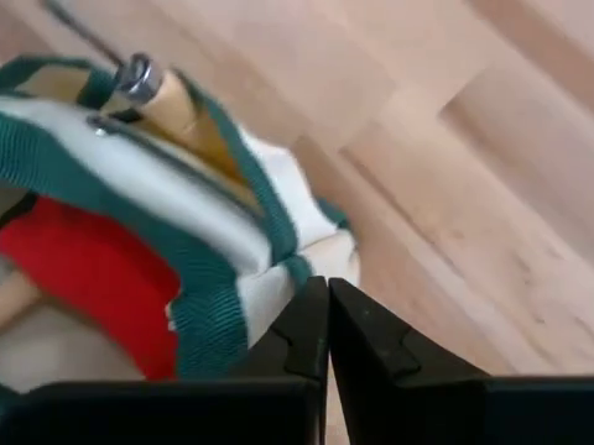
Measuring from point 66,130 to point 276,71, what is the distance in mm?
128

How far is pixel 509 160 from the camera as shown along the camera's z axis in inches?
7.33

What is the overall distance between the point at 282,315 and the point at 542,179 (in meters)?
0.159

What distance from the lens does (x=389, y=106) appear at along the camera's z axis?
201 mm

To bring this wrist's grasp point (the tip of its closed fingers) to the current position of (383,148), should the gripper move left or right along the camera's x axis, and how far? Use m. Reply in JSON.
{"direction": "right", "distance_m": 0.034}

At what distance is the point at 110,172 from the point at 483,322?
0.183 meters

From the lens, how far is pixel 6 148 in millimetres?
116

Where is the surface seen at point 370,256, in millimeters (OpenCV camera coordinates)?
(40, 18, 217)

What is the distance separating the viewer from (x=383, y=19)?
0.642 feet

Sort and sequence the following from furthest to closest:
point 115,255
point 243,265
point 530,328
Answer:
point 530,328
point 115,255
point 243,265

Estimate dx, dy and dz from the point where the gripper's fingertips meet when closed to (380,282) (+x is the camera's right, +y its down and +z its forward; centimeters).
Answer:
(3.5, 1.4, 10.8)

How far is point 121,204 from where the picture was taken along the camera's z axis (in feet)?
0.384

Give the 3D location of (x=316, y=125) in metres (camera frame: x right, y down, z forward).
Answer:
(0.010, -0.052, 0.215)

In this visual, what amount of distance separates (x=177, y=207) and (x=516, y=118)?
0.514 ft

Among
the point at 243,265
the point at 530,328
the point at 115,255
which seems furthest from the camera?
the point at 530,328

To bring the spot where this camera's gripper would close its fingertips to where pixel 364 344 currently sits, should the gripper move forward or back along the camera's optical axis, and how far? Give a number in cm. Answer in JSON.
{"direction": "back", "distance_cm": 4.0}

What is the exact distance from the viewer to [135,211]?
117 millimetres

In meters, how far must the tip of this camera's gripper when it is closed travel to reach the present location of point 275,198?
0.033

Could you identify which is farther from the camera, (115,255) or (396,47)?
(396,47)

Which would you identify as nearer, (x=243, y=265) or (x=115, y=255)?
(x=243, y=265)

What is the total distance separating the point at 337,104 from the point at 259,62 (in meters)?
0.051

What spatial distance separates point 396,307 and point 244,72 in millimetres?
155

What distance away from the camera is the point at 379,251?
215mm

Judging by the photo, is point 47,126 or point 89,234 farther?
point 89,234

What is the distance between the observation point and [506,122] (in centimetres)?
18.4

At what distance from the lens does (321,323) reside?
7.6cm

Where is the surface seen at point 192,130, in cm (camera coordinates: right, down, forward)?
(-3.4, -3.0, 12.9)
